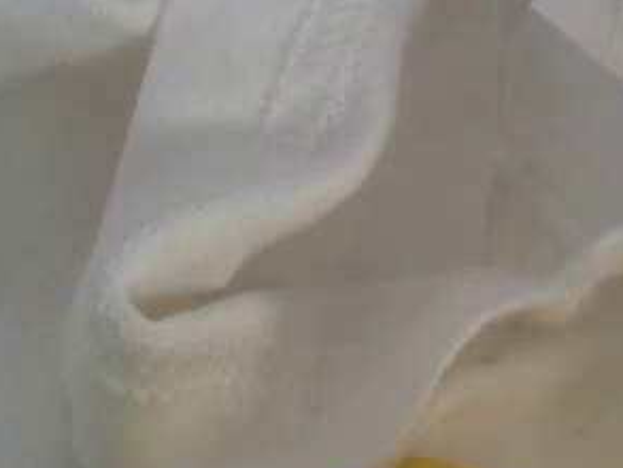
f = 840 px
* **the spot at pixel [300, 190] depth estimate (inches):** 3.0
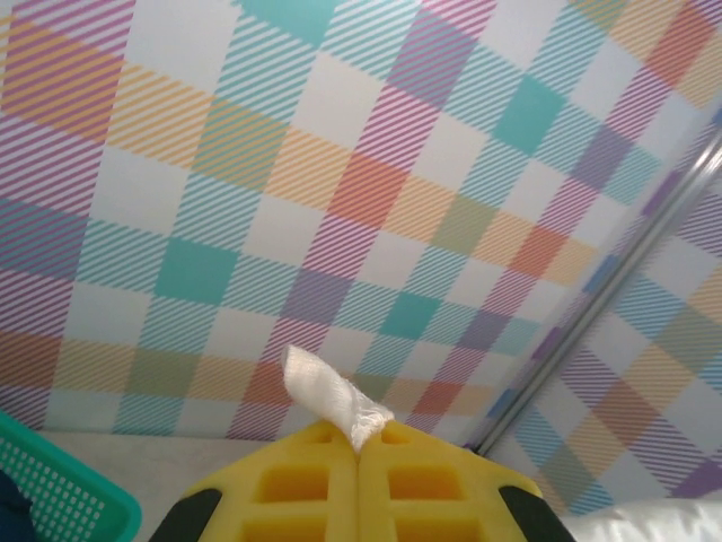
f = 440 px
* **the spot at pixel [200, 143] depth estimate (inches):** 19.1
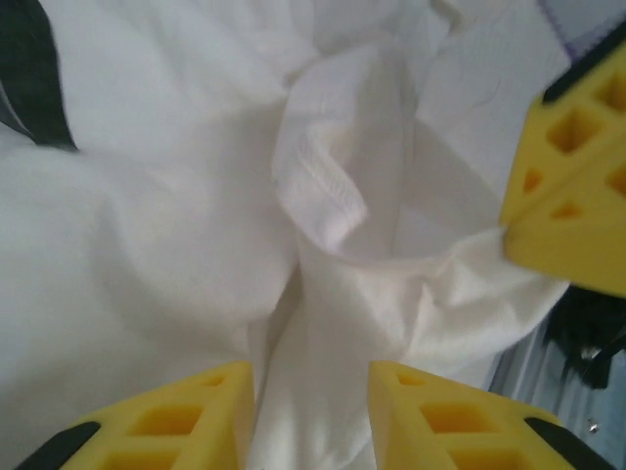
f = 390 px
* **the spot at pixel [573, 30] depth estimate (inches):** 19.3
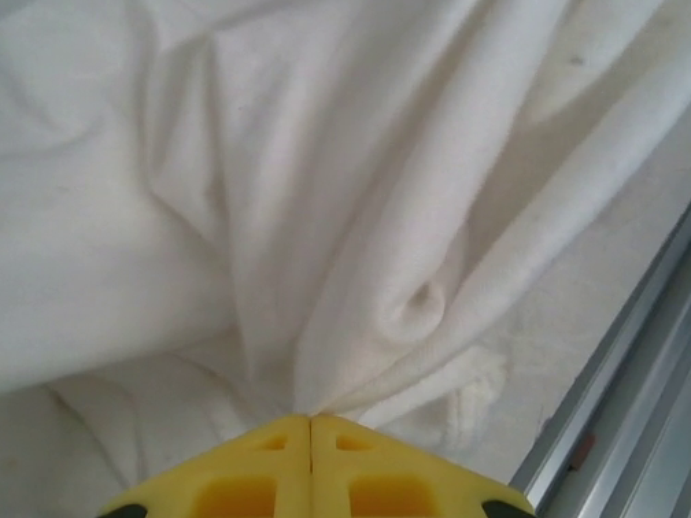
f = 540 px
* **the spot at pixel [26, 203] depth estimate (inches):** 4.8
